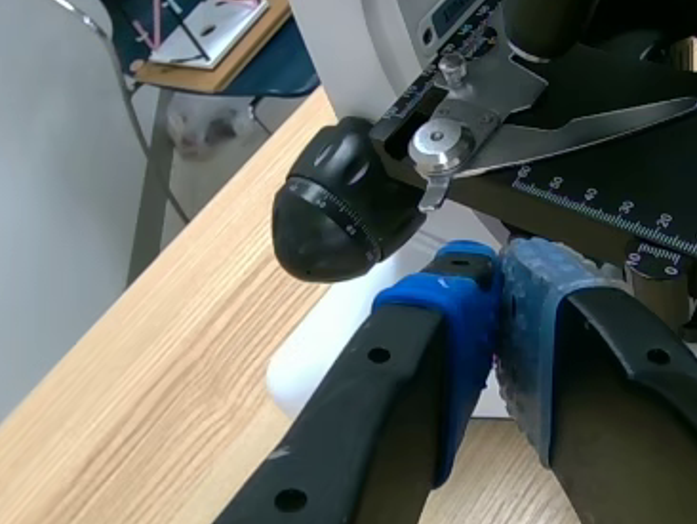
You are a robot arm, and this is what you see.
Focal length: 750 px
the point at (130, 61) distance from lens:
1.27 metres
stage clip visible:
True
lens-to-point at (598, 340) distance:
0.09 metres
